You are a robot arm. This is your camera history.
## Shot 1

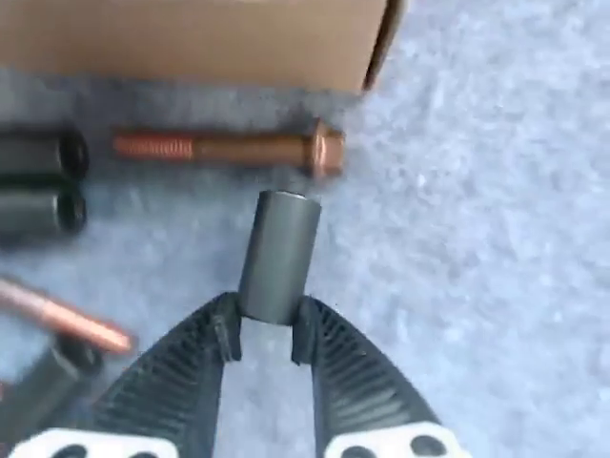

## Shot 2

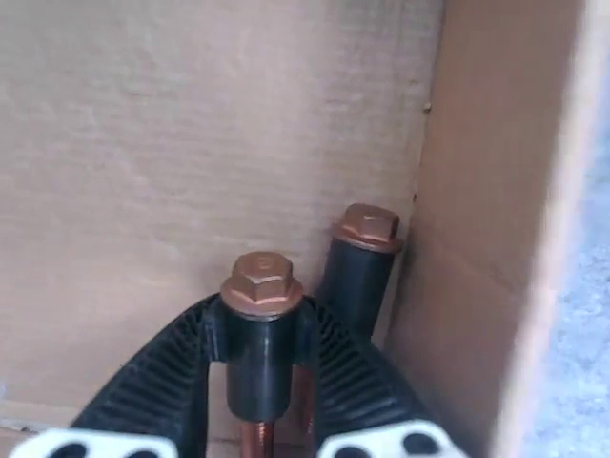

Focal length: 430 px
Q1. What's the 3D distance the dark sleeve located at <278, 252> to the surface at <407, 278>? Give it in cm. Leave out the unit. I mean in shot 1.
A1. 5

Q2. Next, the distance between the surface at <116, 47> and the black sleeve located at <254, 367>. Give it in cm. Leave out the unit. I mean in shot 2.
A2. 10

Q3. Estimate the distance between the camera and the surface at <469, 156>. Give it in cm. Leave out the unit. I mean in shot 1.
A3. 14

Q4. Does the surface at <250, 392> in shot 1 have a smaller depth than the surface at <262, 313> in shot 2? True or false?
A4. false

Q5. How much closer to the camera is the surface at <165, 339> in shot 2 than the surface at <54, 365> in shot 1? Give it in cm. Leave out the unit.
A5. 4

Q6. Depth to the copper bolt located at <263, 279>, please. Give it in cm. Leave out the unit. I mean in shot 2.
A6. 11

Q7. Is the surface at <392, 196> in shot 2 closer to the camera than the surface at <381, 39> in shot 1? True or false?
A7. false

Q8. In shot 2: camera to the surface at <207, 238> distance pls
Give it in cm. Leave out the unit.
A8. 14

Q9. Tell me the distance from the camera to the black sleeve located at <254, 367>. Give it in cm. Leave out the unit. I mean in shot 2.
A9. 11

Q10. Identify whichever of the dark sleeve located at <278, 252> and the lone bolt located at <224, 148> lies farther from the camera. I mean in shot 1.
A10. lone bolt

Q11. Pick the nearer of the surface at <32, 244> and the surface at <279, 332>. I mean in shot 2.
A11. surface at <279, 332>

